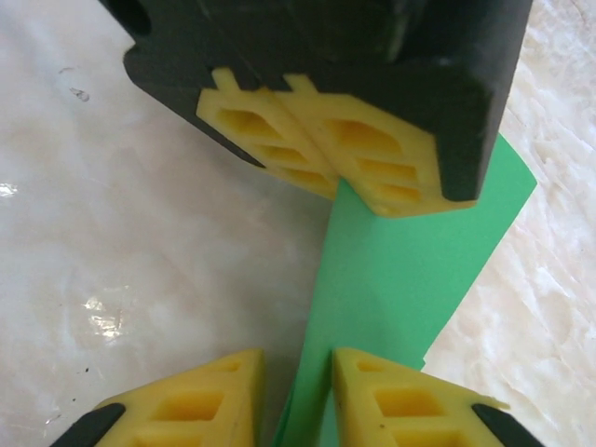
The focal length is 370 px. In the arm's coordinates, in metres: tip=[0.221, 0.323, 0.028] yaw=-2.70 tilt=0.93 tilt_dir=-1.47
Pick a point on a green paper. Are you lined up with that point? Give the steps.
Green paper: at (394, 278)
Where the gripper would land, going straight down: (300, 365)
Gap right in the image: about 0.031 m
Gap up in the image: about 0.026 m
Image right, in the arm's axes = (cos(yaw), sin(yaw)) = (cos(-2.70), sin(-2.70)) = (-0.904, -0.427)
Image up, in the arm's axes = (-sin(yaw), cos(yaw)) = (0.427, -0.904)
Move = gap right * image right + gap up * image up = 0.031 * (-0.904, -0.427) + 0.026 * (0.427, -0.904) = (-0.017, -0.037) m
Goal = tip + move = (0.221, 0.323) + (-0.017, -0.037) = (0.204, 0.286) m
Distance to move = sqrt((-0.017)^2 + (-0.037)^2) = 0.041 m
Lined up (within 0.02 m)? 0.041 >= 0.02, so no
